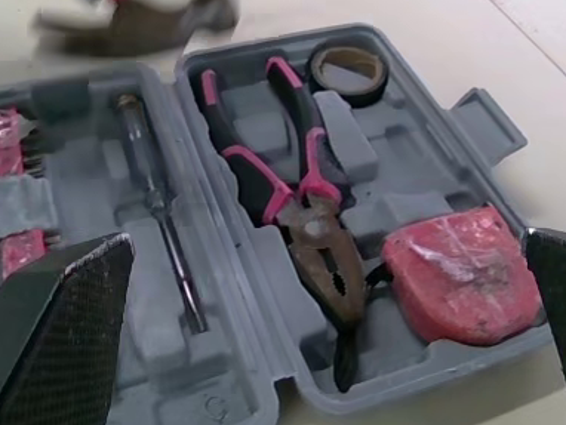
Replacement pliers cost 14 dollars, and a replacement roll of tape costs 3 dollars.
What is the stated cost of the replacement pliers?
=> The replacement pliers cost 14 dollars.
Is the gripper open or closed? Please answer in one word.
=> Open
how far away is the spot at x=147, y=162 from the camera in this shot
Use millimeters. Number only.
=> 268
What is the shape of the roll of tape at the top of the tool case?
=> Round, like a ring
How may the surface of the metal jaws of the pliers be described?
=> The metal jaws have a brownish, rusty-looking surface.
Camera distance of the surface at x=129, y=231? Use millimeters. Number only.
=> 240
